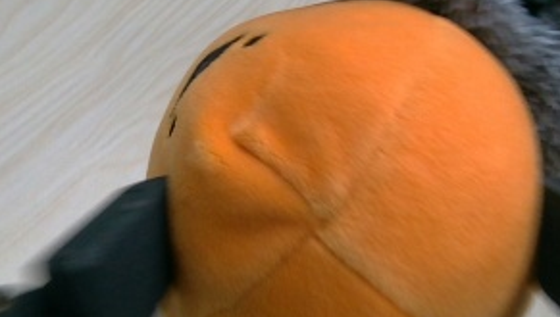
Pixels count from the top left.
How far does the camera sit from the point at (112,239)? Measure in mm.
66 millimetres from the camera.
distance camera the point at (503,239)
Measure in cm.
It's roughly 7.1 centimetres from the lens.
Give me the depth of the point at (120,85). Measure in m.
About 0.244 metres from the camera.
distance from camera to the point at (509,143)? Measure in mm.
About 82 millimetres from the camera.
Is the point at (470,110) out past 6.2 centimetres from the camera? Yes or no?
Yes
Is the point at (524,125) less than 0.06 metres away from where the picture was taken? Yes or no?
No
